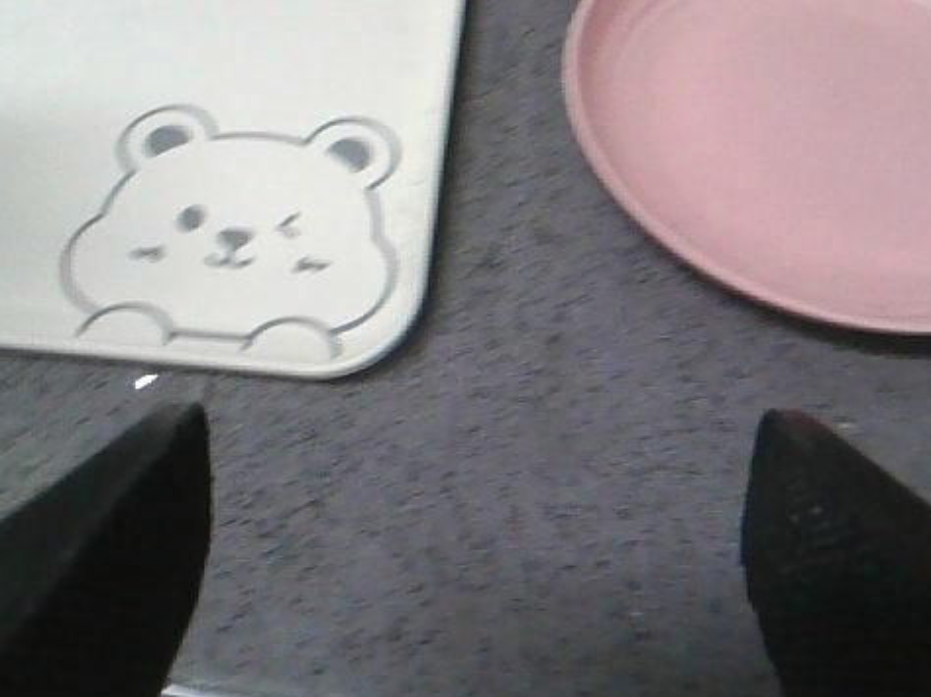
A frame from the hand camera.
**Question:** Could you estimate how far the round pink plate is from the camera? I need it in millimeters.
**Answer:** 359 millimetres

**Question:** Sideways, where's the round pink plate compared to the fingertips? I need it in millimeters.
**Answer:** Right 135 millimetres

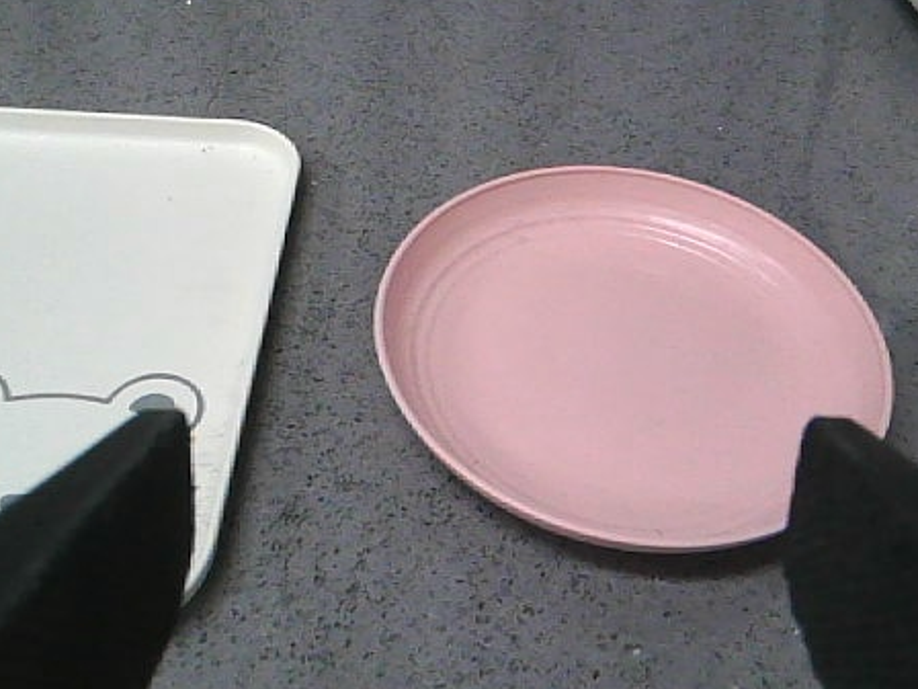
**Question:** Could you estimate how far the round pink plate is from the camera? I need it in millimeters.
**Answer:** 411 millimetres

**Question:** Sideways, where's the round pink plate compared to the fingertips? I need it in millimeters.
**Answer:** Right 50 millimetres

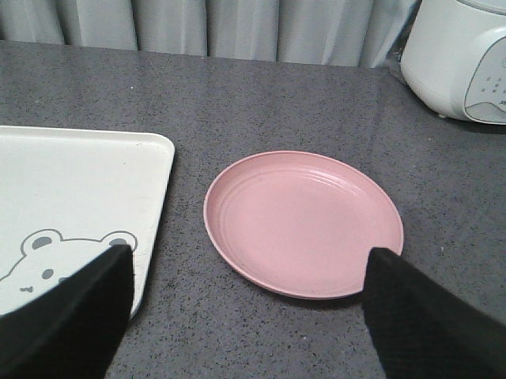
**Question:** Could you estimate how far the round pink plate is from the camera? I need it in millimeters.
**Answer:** 411 millimetres

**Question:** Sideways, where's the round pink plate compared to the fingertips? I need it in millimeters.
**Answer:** Right 50 millimetres

